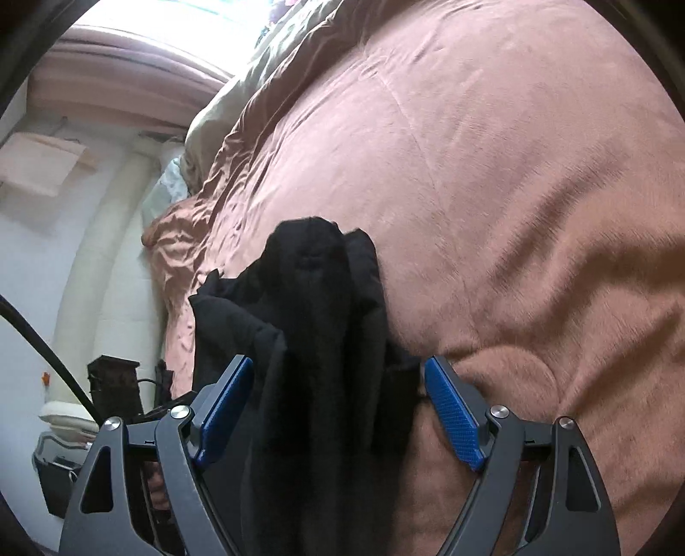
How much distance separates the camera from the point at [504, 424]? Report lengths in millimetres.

Its depth is about 64 millimetres.

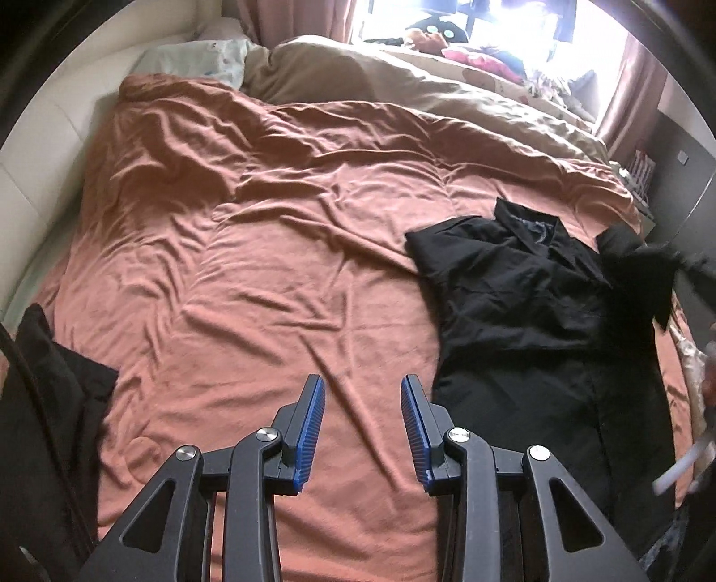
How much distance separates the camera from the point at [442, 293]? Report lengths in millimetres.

Its depth is about 313 millimetres.

